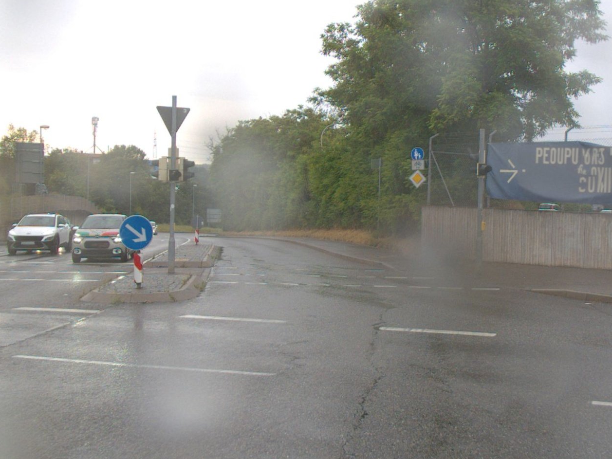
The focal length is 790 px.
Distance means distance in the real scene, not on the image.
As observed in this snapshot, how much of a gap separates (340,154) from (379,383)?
42.3 m

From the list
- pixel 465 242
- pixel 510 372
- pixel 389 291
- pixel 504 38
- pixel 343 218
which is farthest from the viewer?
pixel 343 218

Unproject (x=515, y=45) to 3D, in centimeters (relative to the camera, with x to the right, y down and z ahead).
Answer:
(646, -540, 2376)

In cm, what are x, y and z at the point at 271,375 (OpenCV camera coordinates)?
(-31, 129, 738)

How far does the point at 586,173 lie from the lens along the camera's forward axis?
19.3 metres

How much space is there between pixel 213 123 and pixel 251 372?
24.4 feet

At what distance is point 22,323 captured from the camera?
11.0m

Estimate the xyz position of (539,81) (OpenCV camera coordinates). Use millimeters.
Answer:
(7894, -4760, 26029)

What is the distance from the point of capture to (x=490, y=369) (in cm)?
769

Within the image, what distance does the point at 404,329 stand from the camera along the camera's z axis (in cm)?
1022

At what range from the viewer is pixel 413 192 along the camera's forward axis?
95.6 ft

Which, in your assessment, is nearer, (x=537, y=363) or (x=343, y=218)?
(x=537, y=363)

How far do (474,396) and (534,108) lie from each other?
67.0ft

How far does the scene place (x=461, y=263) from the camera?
21428mm

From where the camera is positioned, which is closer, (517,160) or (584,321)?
(584,321)

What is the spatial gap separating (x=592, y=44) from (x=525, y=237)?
9348 mm

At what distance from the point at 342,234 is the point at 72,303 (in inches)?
1192

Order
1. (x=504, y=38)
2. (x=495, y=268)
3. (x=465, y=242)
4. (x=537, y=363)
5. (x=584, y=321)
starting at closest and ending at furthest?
(x=537, y=363)
(x=584, y=321)
(x=495, y=268)
(x=465, y=242)
(x=504, y=38)

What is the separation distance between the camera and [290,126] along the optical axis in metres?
74.2

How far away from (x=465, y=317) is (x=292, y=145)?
63756mm

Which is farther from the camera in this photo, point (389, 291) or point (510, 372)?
point (389, 291)

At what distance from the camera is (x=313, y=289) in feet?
50.9

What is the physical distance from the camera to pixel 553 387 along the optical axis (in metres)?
6.75
